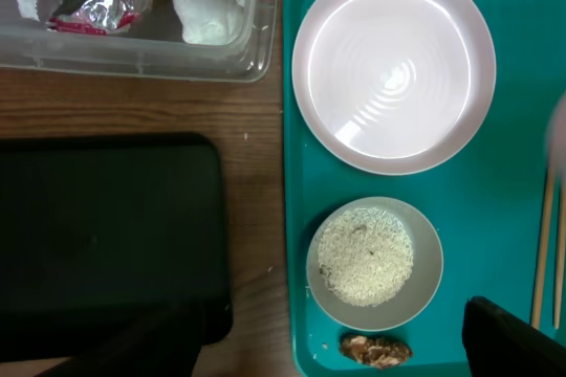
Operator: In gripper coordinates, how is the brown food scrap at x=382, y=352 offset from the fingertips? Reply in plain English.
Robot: The fingertips need to go 4.6 centimetres to the right, 21.7 centimetres down and 15.7 centimetres forward.
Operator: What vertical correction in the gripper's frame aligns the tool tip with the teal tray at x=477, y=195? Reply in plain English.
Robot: The up/down move of the end effector in its own frame that lines it up with the teal tray at x=477, y=195 is 8.5 centimetres down.
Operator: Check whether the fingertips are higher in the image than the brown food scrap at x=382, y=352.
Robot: Yes.
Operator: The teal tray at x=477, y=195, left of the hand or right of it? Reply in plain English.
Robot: Pretty sure it's right.
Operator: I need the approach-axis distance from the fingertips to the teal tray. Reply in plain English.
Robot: Estimated 23.6 centimetres.
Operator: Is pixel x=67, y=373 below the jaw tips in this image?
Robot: Yes.
